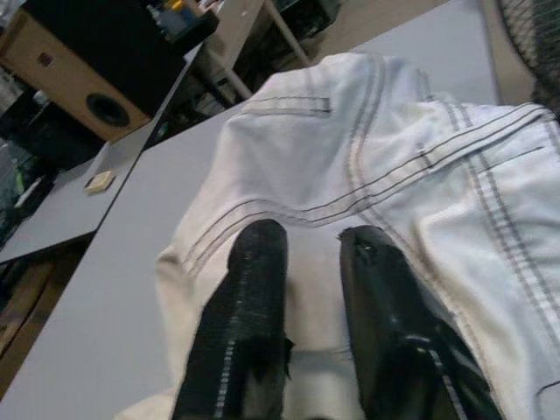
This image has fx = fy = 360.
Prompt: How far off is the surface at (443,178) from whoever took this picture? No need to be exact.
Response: The depth is 15cm.

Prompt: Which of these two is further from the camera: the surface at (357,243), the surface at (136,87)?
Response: I'd go with the surface at (136,87).

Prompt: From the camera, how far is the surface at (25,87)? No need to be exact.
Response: About 100cm.

